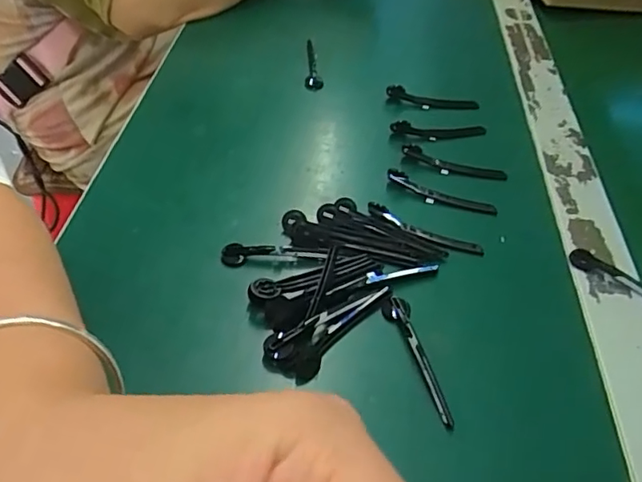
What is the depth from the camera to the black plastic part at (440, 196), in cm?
35.9
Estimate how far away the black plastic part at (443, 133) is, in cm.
41.0
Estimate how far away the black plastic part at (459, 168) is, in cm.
38.2
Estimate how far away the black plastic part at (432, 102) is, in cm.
43.9
